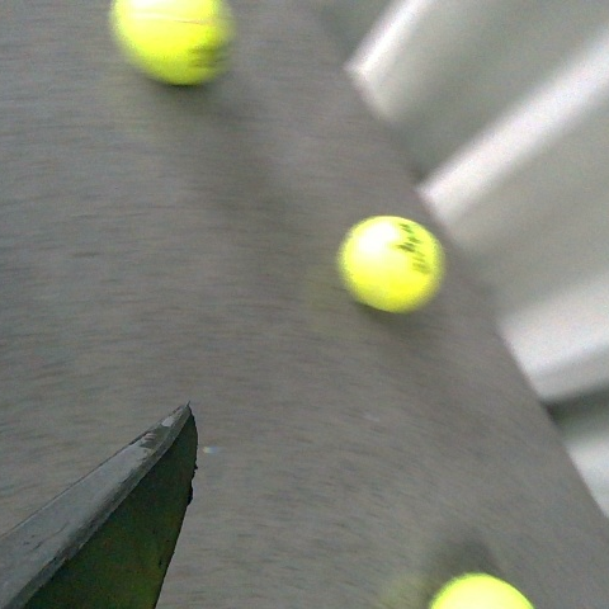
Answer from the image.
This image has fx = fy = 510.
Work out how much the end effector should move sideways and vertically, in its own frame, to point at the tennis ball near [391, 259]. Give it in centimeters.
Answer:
1.2 to the right, then 7.0 down
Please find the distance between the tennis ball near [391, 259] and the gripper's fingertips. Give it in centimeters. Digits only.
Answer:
24.6
